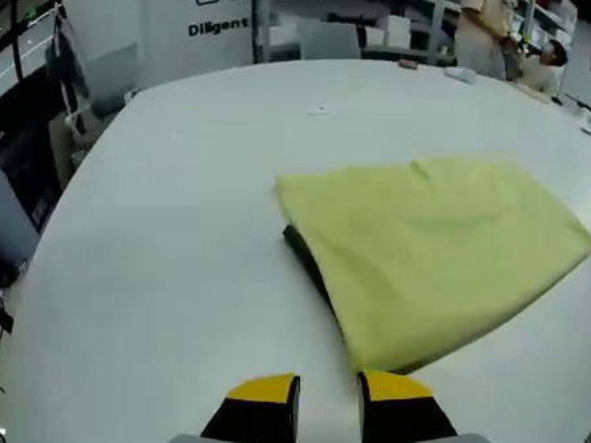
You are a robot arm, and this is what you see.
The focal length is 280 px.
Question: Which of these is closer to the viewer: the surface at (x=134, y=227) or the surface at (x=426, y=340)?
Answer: the surface at (x=426, y=340)

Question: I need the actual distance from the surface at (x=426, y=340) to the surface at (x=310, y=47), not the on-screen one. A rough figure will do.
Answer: 195cm

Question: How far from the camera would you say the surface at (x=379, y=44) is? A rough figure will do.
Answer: 197cm

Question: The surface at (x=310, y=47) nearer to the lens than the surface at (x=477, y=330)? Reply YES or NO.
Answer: NO

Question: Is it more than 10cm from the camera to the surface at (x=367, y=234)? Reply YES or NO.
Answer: YES

